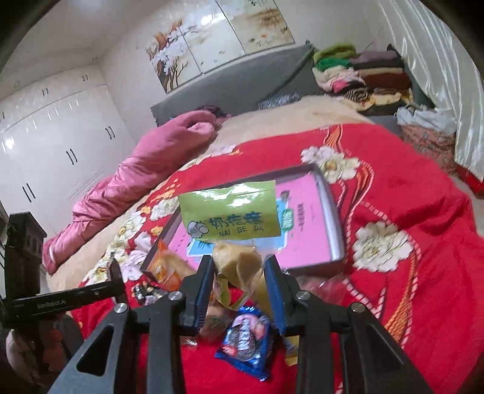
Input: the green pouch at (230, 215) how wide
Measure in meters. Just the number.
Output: 0.036
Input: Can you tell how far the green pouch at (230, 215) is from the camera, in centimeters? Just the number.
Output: 12.4
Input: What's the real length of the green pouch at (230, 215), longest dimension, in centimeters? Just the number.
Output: 7.0
